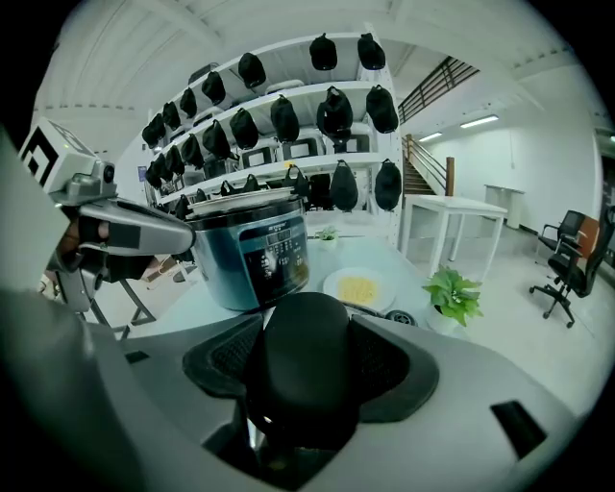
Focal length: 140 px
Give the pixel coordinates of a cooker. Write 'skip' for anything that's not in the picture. (255, 255)
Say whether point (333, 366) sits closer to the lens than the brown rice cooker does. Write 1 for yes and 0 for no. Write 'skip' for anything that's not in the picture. skip
